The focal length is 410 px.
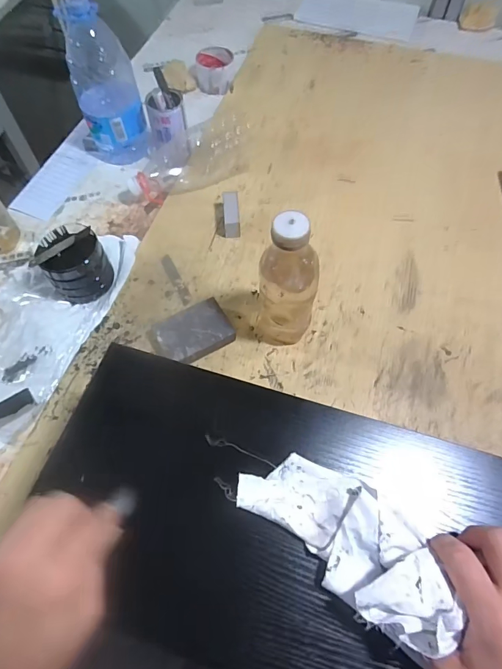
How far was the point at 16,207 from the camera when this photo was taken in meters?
0.75

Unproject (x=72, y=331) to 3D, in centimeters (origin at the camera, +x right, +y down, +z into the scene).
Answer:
(-26.9, -0.5, 61.4)

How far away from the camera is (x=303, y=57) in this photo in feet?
3.16

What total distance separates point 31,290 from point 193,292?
25.9 cm

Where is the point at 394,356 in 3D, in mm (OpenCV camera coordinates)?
(204, 31, 580)

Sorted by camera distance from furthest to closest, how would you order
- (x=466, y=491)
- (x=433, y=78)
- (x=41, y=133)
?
(x=41, y=133)
(x=433, y=78)
(x=466, y=491)

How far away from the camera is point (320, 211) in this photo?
0.71m

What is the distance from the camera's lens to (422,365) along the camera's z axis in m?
0.58

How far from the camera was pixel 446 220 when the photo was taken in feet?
2.34

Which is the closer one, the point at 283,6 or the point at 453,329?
the point at 453,329

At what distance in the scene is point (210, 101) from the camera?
911 mm

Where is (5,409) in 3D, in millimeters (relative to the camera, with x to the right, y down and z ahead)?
(-328, 100, 542)

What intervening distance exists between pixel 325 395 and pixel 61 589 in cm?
38.2

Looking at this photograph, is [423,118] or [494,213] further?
[423,118]

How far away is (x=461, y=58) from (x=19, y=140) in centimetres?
173.9

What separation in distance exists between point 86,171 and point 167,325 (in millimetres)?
431

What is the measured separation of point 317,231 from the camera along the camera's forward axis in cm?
69.5

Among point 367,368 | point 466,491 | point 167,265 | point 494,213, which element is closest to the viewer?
point 466,491

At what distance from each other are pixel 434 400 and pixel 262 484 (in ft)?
1.06

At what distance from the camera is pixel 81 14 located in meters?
0.61

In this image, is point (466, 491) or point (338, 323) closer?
point (466, 491)

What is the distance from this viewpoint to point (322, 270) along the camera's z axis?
25.58 inches

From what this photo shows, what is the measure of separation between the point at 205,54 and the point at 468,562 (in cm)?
101.5
